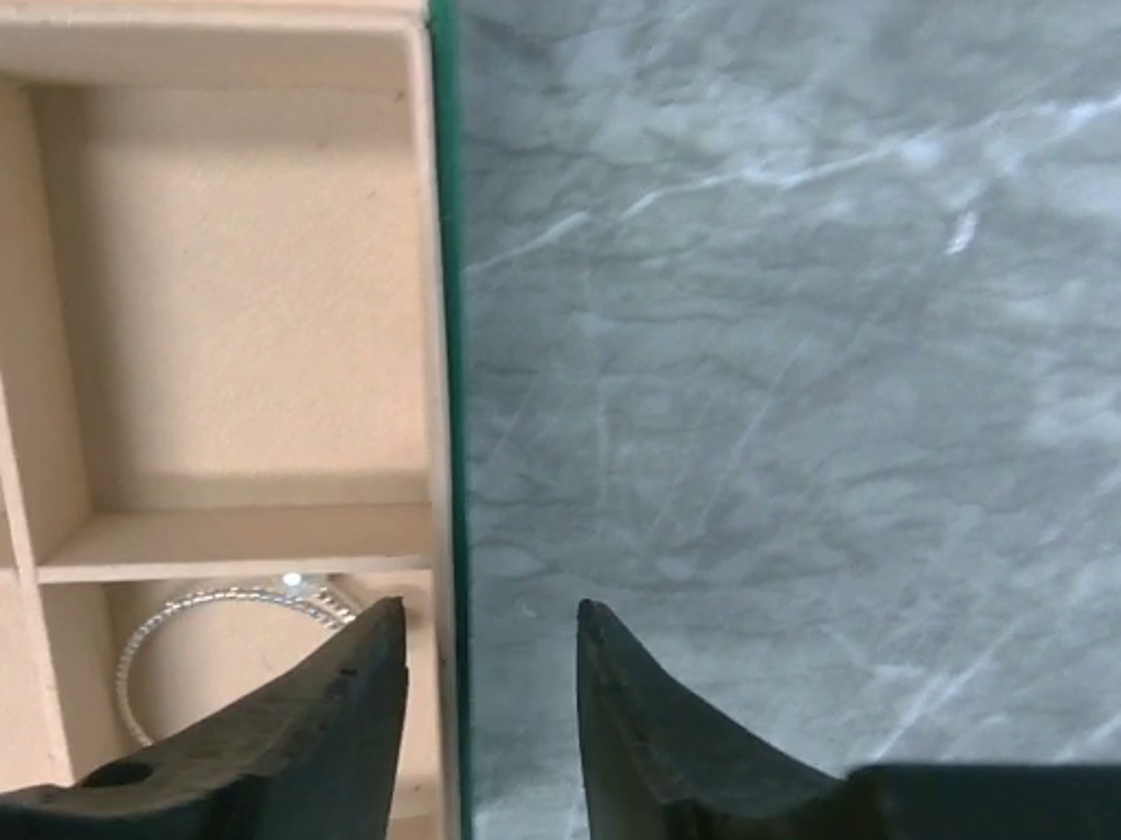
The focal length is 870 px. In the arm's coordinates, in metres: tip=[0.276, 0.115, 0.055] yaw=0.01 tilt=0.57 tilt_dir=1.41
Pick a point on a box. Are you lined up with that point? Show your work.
Box: pixel (187, 185)
Where the gripper would land: (476, 534)
Error right in the image ≈ -0.051 m
Error up in the image ≈ 0.074 m
Image right, in the arm's axes = (cos(yaw), sin(yaw)) = (cos(0.01), sin(0.01)) = (1.000, 0.010)
Image up, in the arm's axes = (-sin(yaw), cos(yaw)) = (-0.010, 1.000)
Move = error right * image right + error up * image up = -0.051 * (1.000, 0.010) + 0.074 * (-0.010, 1.000) = (-0.052, 0.073) m
Goal = tip + move = (0.276, 0.115) + (-0.052, 0.073) = (0.224, 0.188) m
Length of the move = sqrt((-0.052)^2 + 0.073^2) = 0.090 m
Lined up (within 0.02 m)? 0.090 >= 0.02, so no
